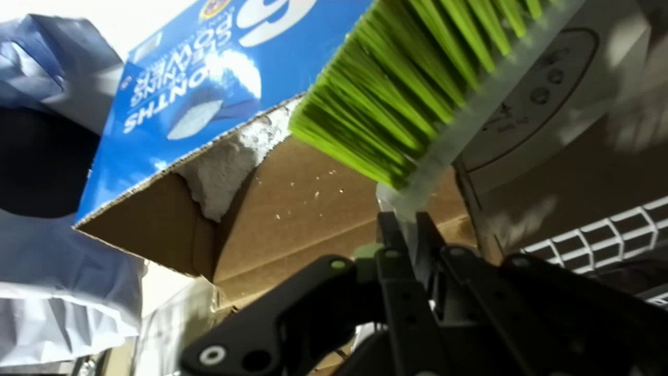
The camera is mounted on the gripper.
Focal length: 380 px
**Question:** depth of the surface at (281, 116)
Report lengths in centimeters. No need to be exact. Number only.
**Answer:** 42

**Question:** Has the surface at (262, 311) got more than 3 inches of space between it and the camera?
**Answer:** yes

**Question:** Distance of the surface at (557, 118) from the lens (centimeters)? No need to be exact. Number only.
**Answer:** 47

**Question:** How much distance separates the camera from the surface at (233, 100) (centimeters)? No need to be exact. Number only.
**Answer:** 24

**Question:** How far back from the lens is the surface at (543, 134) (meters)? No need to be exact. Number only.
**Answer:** 0.48

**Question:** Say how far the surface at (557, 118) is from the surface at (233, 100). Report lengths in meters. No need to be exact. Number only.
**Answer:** 0.40

